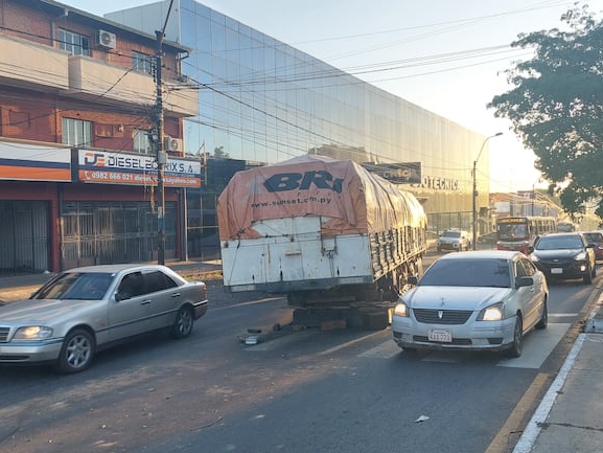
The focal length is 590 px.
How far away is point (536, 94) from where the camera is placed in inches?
457

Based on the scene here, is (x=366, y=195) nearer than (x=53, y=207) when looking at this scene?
Yes

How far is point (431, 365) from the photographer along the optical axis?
7918 mm

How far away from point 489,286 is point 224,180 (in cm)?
2489

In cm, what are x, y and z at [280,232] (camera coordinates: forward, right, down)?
(1034, -37, 11)

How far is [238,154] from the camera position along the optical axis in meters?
33.8

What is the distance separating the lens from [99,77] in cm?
2283

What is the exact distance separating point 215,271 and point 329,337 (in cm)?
1451

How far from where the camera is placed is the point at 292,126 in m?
40.1

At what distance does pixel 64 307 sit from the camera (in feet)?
28.0

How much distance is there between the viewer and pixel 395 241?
1323 cm

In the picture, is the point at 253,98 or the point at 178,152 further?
the point at 253,98

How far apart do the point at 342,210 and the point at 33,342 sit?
516 cm

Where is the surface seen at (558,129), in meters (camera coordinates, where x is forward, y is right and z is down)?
(11.46, 5.06, -1.91)

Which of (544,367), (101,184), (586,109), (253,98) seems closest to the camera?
(544,367)

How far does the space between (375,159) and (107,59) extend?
3218 centimetres

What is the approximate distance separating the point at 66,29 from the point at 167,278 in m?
16.9

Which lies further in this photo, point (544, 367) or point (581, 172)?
point (581, 172)

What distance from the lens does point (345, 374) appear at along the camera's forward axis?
7.66m

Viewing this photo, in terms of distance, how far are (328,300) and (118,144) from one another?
17134mm

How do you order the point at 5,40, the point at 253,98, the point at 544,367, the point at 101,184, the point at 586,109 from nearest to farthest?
the point at 544,367, the point at 586,109, the point at 5,40, the point at 101,184, the point at 253,98

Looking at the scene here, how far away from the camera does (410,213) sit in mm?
16644

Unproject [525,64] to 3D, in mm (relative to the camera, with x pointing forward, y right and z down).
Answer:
(11940, 4584, -3321)
